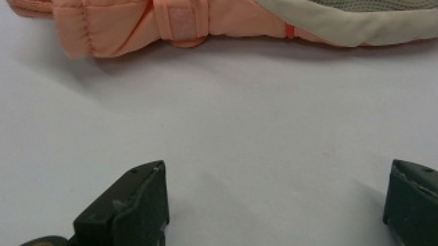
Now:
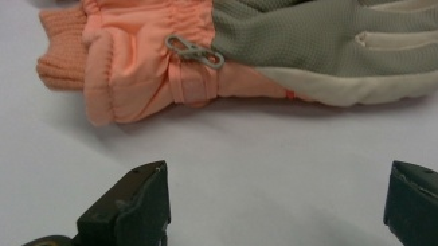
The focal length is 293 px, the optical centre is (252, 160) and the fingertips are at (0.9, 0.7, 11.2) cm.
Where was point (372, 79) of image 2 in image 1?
[382, 14]
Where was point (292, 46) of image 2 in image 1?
out of view
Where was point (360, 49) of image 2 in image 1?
out of view
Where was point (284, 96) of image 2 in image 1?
[284, 34]
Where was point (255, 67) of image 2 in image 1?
out of view
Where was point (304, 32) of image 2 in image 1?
out of view
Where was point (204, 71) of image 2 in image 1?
out of view
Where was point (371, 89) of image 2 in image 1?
[380, 26]
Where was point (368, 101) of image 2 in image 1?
[376, 42]
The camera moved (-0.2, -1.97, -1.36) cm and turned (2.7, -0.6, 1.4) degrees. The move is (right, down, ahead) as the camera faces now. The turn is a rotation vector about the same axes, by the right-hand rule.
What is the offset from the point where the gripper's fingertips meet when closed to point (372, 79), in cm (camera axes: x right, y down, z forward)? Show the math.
Match in image 1: (382, 14)
Lens distortion: small
Without the rotation = (382, 14) rotated by (-2.7, 0.6, -1.4) degrees = (379, 27)
Disparity in y = 27 - 79 = -52 px
Pixels from centre = 27 - 160 = -133 px
Depth = (focal length · move down - pixels from centre · move ahead) / disparity = (293 · (-1.97) - (-133) · (-1.36)) / (-52) = (-577.21 - 180.88) / (-52) = -758.09 / (-52) = 14.6 cm
Right of the camera = (x - centre x) · depth / focal length = (372 - 252) · 14.6 / 293 = 6.0 cm
Down from the camera = (y - centre y) · depth / focal length = (79 - 160) · 14.6 / 293 = -4.0 cm
Offset = (right, down, depth) - fingertips = (6.0, -4.0, 14.6) - (0.9, 0.7, 11.2) = (5.1, -4.7, 3.4) cm
Between the fingers? no
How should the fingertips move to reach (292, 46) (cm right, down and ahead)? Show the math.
Match in image 1: out of view, so can't triangulate
Depth ≈ 13.6 cm
Right of the camera = (x - centre x) · depth / focal length = (292 - 252) · 13.6 / 293 = 1.9 cm
Down from the camera = (y - centre y) · depth / focal length = (46 - 160) · 13.6 / 293 = -5.3 cm
Offset = (right, down, depth) - fingertips = (1.9, -5.3, 13.6) - (0.9, 0.7, 11.2) = (1.0, -6.0, 2.4) cm
Between the fingers? no
